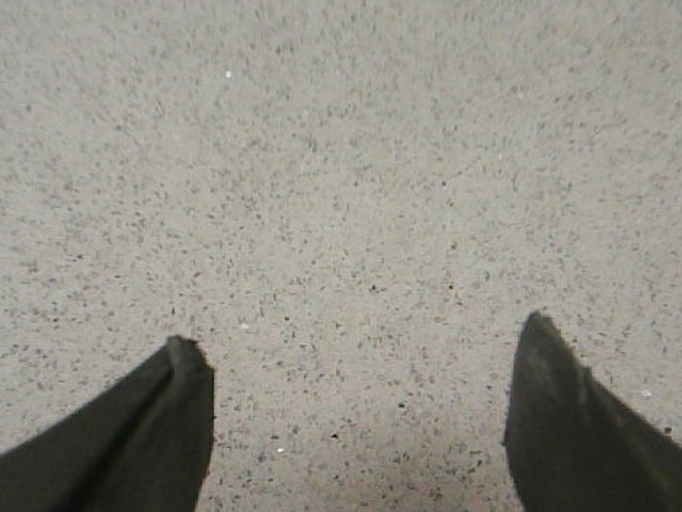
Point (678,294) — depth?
The camera sees point (678,294) at a depth of 29.5 cm.
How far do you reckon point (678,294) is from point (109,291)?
Taking depth into account, point (678,294) and point (109,291) are 24.2 cm apart.
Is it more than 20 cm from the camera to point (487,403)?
Yep
